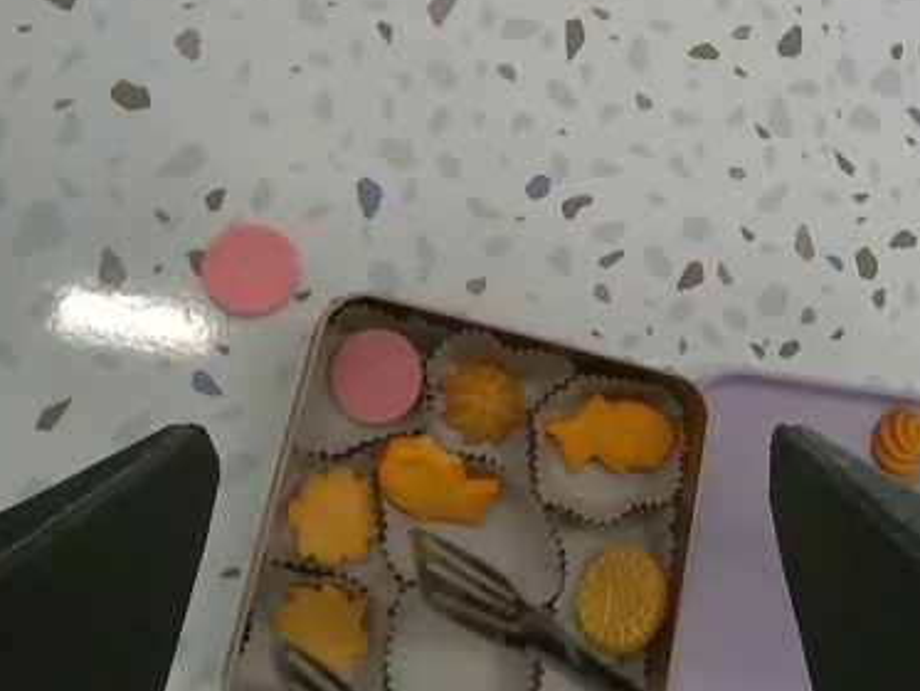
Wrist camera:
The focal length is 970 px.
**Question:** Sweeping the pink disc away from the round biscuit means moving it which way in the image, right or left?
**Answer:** left

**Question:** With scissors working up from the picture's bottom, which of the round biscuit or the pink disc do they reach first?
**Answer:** the round biscuit

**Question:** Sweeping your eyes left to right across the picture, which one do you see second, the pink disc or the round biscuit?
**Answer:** the round biscuit

